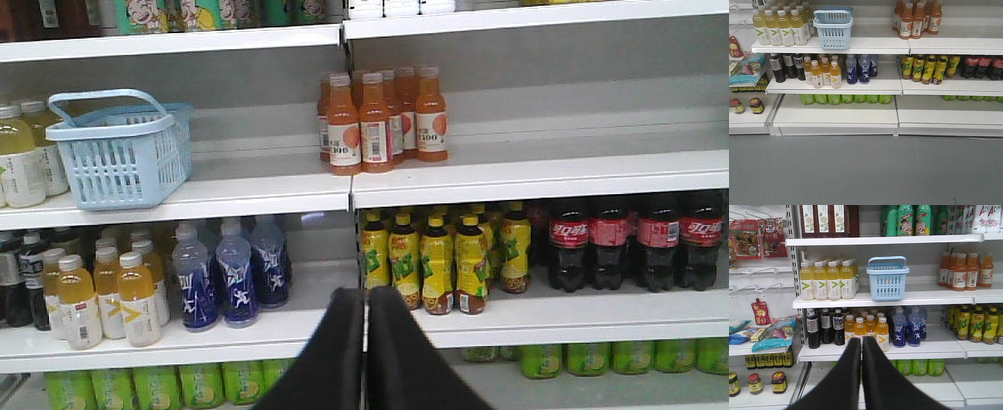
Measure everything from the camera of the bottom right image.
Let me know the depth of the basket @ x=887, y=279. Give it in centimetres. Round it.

The depth is 96 cm.

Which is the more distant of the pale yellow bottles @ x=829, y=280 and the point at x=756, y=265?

I think the point at x=756, y=265.

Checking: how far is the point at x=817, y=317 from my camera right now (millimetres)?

About 1152 mm.

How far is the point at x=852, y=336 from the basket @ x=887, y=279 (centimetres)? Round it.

Straight line: 37 cm.

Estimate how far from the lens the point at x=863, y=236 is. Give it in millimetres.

It's roughly 1269 mm from the lens.

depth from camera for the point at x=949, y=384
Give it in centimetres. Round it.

It's 124 cm away.

